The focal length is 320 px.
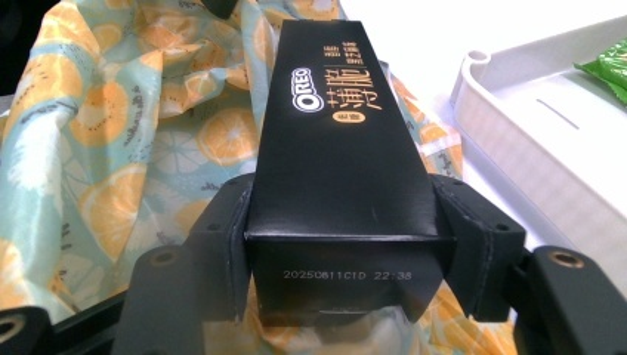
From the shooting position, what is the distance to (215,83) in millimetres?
195

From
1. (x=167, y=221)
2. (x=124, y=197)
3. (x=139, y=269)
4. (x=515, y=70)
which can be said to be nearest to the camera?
(x=139, y=269)

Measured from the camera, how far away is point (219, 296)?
69 mm

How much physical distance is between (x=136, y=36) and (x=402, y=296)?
22.2 cm

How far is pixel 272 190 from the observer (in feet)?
0.294

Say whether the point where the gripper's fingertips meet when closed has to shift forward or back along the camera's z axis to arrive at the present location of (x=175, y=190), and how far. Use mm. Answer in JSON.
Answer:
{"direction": "forward", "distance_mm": 71}

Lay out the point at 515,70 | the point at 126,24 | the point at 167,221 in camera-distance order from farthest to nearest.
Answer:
the point at 515,70 → the point at 126,24 → the point at 167,221

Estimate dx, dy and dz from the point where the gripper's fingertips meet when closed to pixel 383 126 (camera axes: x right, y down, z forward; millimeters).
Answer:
(16, -25, 3)

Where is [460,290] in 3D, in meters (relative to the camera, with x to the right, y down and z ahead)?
(0.037, 0.028, 0.079)

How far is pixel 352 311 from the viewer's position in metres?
0.090

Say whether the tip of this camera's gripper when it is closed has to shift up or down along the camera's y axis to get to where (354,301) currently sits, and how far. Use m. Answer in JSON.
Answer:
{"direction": "down", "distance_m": 0.028}

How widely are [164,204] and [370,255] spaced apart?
5.35 inches

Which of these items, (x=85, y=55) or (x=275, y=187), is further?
(x=85, y=55)

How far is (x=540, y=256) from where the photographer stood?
64 mm

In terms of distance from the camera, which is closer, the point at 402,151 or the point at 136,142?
the point at 402,151

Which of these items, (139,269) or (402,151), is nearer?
(139,269)

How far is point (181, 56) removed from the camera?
19.7 cm

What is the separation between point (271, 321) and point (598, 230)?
0.154 m

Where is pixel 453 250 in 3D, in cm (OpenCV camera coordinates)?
(3.5, 1.8, 8.0)

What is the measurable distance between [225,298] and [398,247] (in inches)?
1.66

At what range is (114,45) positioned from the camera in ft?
0.641

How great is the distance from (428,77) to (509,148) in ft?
0.323

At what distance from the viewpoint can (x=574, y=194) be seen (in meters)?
0.153

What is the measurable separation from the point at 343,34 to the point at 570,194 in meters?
0.149

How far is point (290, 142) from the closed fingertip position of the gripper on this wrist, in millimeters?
25

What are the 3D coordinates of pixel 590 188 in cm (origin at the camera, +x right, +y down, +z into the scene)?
(12.6, 0.5, 14.5)

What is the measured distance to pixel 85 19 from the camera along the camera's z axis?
0.176m
